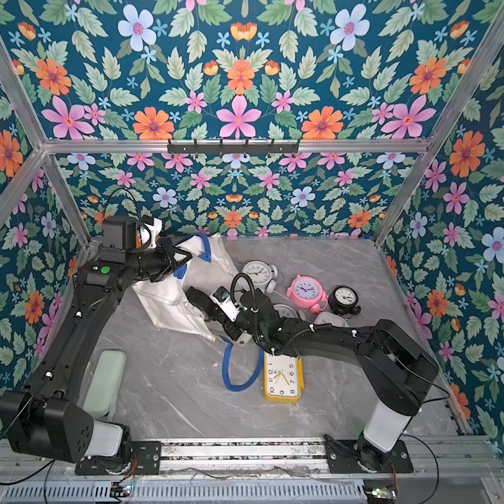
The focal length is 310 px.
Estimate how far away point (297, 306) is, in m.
1.037
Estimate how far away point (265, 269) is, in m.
1.081
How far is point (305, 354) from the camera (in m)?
0.643
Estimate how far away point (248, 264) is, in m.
1.085
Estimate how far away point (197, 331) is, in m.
0.814
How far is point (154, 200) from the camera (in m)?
1.130
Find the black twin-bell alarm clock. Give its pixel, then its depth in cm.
(341, 300), 100.7 cm
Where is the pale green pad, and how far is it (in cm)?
(105, 385), 84.7 cm
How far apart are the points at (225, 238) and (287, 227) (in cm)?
25.6
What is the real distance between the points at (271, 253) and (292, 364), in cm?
45.8
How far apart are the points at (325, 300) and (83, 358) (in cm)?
80.9
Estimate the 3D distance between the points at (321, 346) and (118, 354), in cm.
57.9
